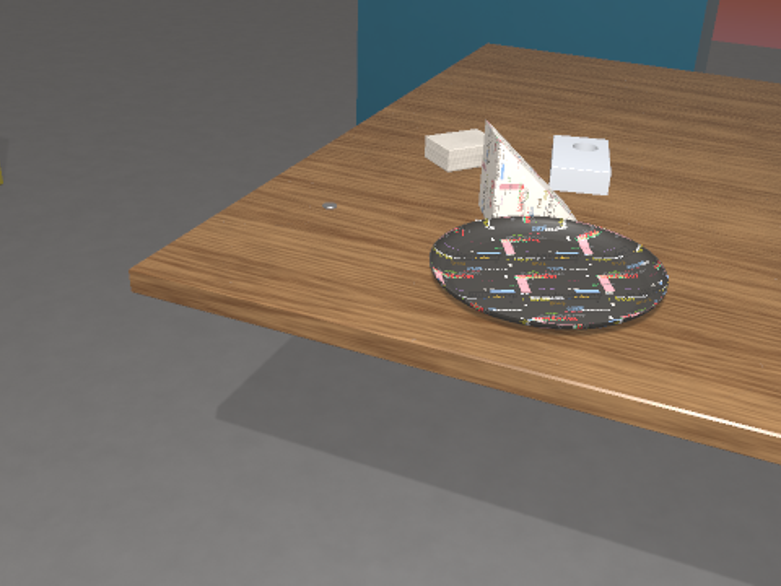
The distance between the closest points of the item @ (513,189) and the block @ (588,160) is 0.044m.
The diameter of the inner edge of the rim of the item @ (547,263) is 0.248m.
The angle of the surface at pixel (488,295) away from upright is 90 degrees.
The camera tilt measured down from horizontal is 29 degrees.
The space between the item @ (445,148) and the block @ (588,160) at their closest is 0.072m.
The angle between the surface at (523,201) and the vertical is 0 degrees.
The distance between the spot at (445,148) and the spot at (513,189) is 0.211m.
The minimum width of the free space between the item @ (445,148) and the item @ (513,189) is 0.116m.
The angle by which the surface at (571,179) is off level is 90 degrees.
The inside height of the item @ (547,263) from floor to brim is 0.017m.
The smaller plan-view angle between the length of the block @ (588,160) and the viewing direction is 10 degrees.
